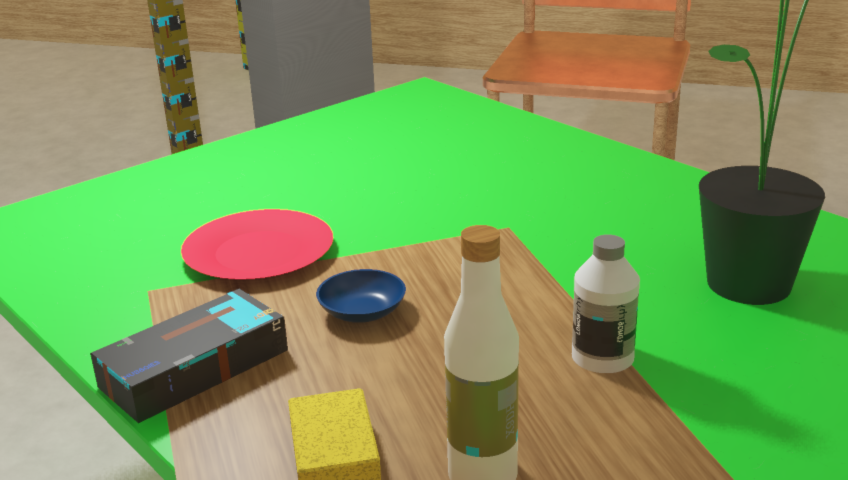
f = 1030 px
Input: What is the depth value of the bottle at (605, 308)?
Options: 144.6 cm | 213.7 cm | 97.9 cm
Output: 97.9 cm
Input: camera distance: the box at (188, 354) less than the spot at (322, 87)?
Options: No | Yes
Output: Yes
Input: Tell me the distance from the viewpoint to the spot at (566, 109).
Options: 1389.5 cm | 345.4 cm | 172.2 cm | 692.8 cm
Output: 345.4 cm
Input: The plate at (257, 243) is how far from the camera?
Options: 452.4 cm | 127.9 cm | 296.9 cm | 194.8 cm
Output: 127.9 cm
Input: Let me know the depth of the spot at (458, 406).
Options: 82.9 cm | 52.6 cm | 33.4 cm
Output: 82.9 cm
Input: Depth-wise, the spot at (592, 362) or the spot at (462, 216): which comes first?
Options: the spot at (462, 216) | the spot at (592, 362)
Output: the spot at (592, 362)
